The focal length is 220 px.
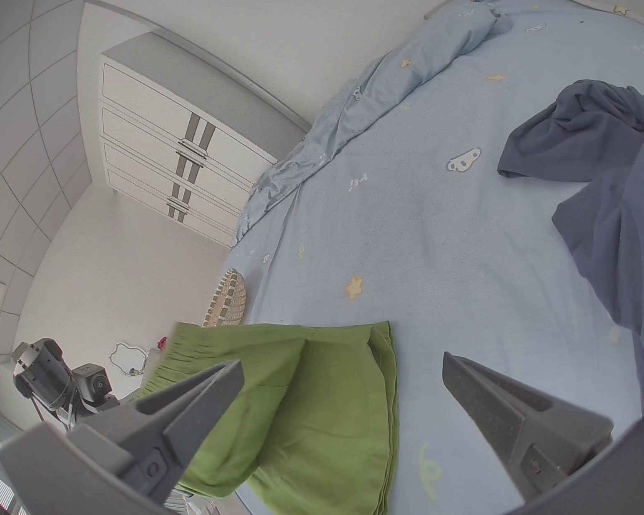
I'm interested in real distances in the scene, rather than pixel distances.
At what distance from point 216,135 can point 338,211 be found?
1.275 meters

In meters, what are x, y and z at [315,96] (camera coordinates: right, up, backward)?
(-0.060, 1.183, -1.363)

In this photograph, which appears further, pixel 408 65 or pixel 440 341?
pixel 408 65

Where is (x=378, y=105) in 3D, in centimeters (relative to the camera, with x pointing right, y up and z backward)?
(14.5, 40.5, -48.6)

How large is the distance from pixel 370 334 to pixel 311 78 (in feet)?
5.533

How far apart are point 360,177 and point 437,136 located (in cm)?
17.9

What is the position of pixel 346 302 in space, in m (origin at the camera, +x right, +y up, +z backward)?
(0.035, -0.065, -0.307)

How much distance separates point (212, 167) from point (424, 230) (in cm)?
168.0

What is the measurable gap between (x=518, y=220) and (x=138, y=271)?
3410mm

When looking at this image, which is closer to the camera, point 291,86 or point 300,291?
point 300,291

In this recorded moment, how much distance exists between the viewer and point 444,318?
185 mm

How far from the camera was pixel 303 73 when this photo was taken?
1219mm

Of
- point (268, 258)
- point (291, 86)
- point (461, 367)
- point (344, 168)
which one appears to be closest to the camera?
point (461, 367)

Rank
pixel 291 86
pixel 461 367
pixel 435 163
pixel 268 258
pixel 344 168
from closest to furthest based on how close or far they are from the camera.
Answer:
pixel 461 367, pixel 435 163, pixel 344 168, pixel 268 258, pixel 291 86

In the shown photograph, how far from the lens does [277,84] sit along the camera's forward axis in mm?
1313

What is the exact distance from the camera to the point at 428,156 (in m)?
0.296

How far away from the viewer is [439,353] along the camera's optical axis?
173mm

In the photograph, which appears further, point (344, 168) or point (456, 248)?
point (344, 168)

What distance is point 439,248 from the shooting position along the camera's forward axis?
0.222 meters

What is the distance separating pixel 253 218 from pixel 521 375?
111.7 cm

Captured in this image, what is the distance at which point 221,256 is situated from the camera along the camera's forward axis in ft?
8.363

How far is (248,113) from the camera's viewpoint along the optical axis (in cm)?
129.6

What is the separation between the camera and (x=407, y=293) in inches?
9.17
